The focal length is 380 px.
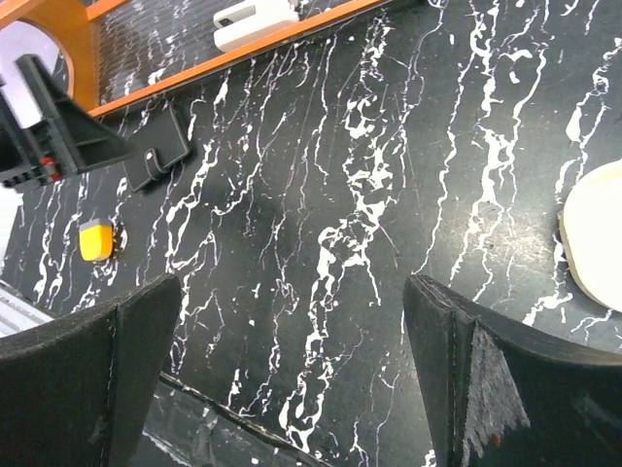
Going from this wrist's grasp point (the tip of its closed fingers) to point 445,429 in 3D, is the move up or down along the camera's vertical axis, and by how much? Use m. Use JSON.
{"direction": "down", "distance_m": 0.037}

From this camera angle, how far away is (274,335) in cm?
39.3

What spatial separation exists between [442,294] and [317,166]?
29.5 centimetres

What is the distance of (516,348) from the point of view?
7.3 cm

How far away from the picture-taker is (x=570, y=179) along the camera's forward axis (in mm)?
295

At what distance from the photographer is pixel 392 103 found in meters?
0.37

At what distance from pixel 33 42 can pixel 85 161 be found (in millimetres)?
455

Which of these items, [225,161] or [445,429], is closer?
[445,429]

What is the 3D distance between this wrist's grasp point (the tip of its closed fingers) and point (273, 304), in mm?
255

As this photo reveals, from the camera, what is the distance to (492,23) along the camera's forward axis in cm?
33.5

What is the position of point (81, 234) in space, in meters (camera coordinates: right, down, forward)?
(-0.314, -0.003, 0.517)

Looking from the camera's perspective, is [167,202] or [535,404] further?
[167,202]

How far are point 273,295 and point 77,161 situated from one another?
0.713 feet

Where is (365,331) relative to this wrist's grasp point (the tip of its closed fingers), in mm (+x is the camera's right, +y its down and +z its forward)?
(58, 70, 202)

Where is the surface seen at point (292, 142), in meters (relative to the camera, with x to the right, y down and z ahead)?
(-0.021, -0.102, 0.412)

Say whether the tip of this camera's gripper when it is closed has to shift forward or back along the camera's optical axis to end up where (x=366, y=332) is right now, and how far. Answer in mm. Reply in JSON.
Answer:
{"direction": "forward", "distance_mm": 202}

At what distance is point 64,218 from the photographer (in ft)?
1.88

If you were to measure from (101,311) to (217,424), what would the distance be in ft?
1.20

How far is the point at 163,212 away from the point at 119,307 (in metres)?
0.41

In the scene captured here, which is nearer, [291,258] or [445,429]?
[445,429]

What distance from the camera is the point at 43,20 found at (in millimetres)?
508

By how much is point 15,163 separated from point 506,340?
0.40 m

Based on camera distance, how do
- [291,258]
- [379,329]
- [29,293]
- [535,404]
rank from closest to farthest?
1. [535,404]
2. [379,329]
3. [291,258]
4. [29,293]

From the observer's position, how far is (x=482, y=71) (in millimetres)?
334

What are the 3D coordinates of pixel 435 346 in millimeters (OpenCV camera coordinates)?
(37, 32, 113)

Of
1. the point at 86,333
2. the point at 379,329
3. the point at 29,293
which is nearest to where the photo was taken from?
the point at 86,333

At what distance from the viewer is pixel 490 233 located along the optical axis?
1.036 ft
